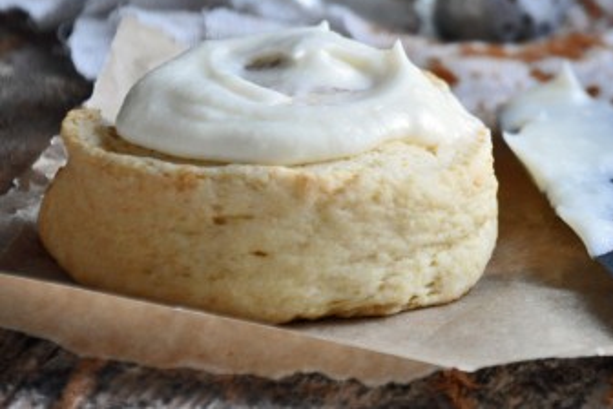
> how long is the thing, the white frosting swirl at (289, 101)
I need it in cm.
~5.6cm.
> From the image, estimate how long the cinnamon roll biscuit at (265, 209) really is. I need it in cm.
~7.4cm.
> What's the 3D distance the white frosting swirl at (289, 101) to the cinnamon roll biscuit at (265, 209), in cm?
~2.3cm.
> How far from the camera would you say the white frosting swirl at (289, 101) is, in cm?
~39.2cm.
